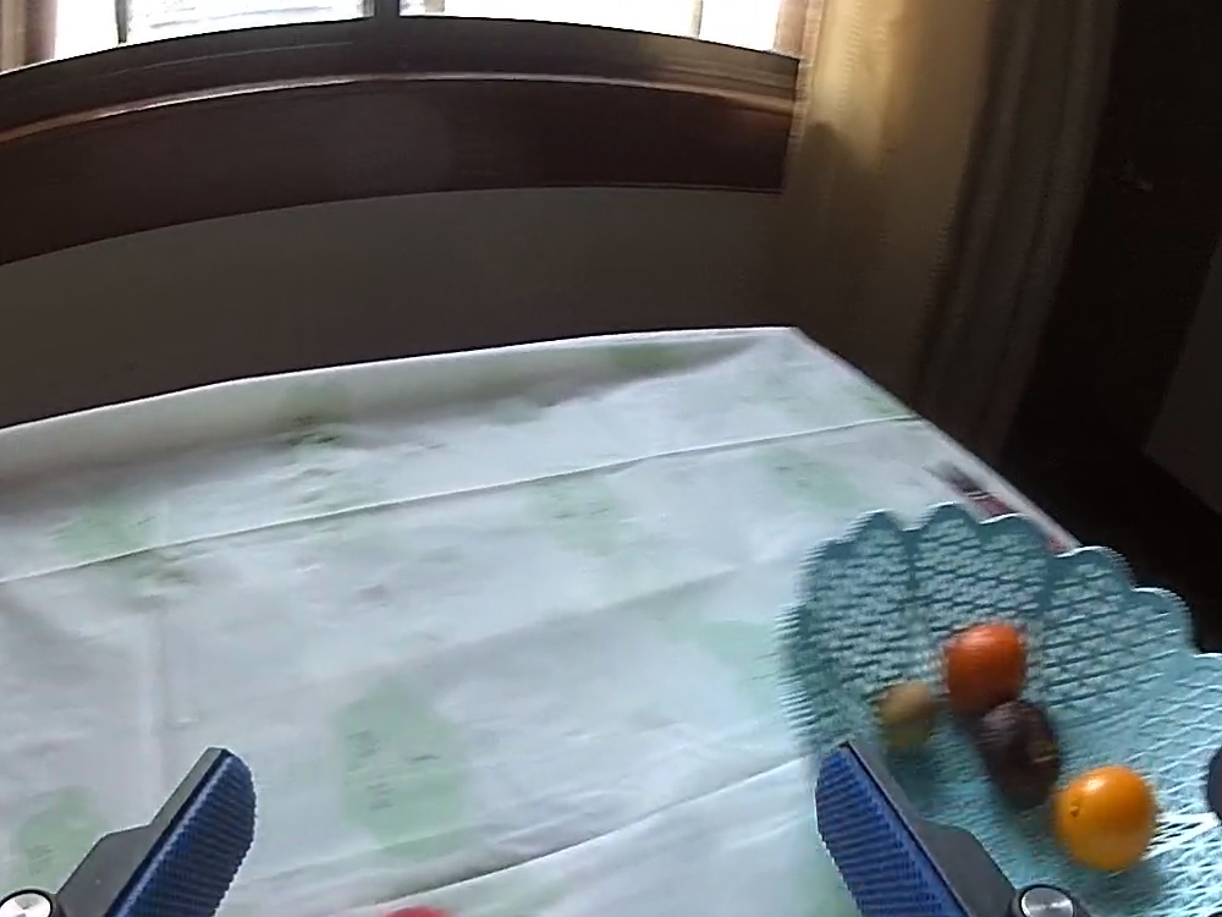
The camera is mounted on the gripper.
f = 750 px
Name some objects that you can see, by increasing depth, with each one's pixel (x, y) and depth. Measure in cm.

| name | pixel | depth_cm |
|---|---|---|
| orange tomato | [1105, 817] | 18.5 |
| dark brown fruit | [1016, 741] | 21.9 |
| orange tomato | [984, 665] | 24.3 |

